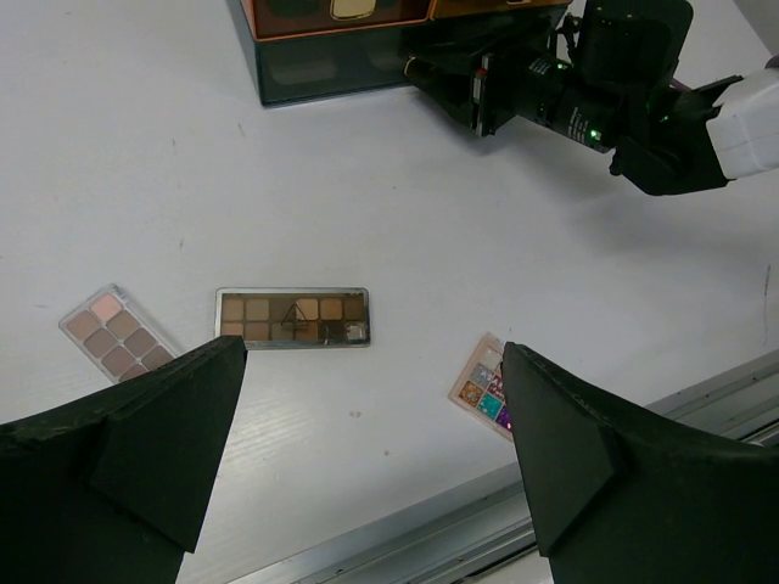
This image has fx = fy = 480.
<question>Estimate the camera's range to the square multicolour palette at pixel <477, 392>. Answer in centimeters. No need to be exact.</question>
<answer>42 centimeters.</answer>
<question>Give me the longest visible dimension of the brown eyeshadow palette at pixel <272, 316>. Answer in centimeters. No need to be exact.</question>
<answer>13 centimeters.</answer>
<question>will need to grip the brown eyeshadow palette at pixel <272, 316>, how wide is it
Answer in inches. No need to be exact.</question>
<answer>2 inches.</answer>
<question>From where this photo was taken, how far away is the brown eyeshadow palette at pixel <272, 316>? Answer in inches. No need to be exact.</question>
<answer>16 inches.</answer>
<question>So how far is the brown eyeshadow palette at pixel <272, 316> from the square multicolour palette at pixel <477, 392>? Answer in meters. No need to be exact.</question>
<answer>0.19 meters.</answer>
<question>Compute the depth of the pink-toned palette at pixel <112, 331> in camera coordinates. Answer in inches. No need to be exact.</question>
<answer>15 inches.</answer>
